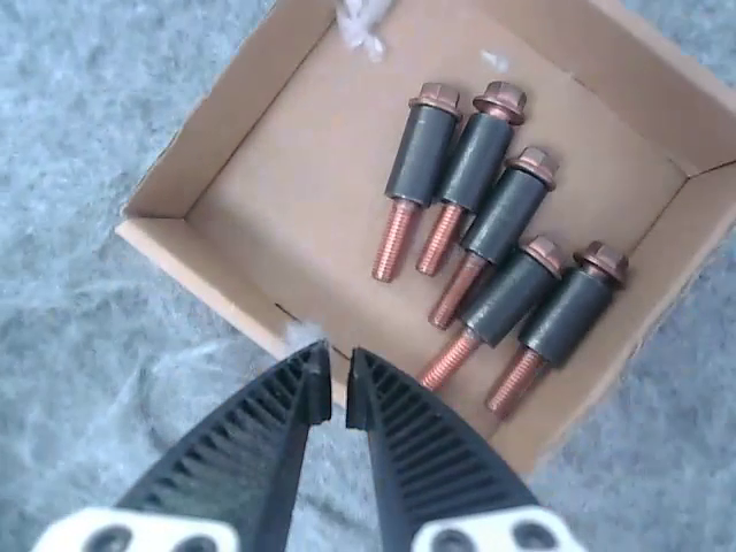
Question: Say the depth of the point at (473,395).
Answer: Around 19.9 centimeters.

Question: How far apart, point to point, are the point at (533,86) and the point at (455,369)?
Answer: Around 11.4 centimeters.

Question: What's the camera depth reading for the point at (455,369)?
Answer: Around 19.3 centimeters.

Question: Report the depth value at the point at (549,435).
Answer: Around 17.2 centimeters.

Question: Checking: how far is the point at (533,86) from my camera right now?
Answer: Around 20.3 centimeters.

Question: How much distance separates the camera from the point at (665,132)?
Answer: Around 19.0 centimeters.

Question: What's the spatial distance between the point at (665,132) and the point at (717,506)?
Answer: Around 14.2 centimeters.

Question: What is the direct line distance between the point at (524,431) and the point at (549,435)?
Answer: Around 1.3 centimeters.

